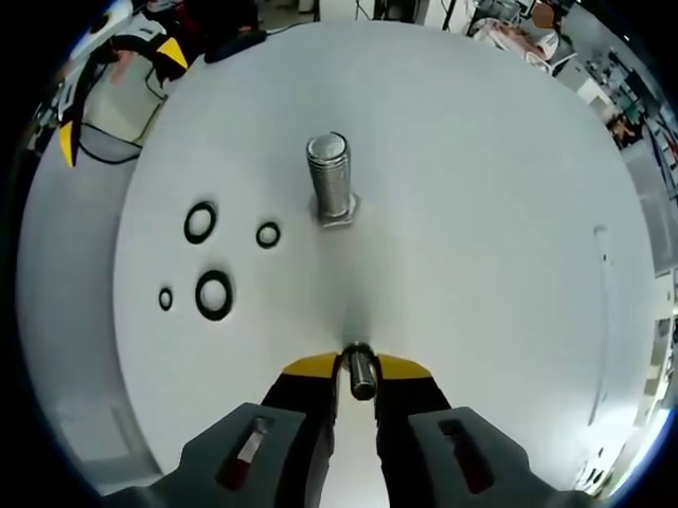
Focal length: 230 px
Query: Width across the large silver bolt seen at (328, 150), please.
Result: about 0.018 metres
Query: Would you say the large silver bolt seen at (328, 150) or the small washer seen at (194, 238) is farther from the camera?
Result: the small washer
